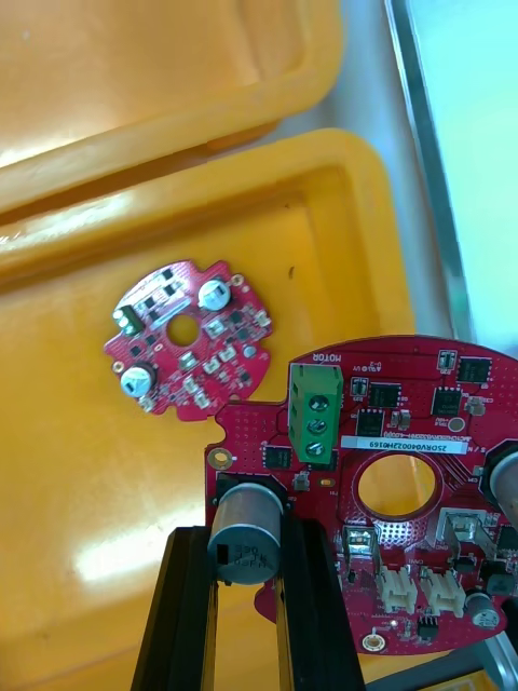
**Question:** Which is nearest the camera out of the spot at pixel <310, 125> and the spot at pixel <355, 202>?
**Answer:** the spot at pixel <355, 202>

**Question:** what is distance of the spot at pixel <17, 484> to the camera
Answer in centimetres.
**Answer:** 25.9 cm

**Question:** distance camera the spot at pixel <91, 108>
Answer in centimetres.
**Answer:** 21.6 cm

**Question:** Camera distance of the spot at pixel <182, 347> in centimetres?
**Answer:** 24.4 cm

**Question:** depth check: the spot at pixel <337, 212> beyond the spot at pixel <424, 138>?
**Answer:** nope

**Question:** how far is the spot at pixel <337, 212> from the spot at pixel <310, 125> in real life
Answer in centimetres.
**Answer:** 6.5 cm

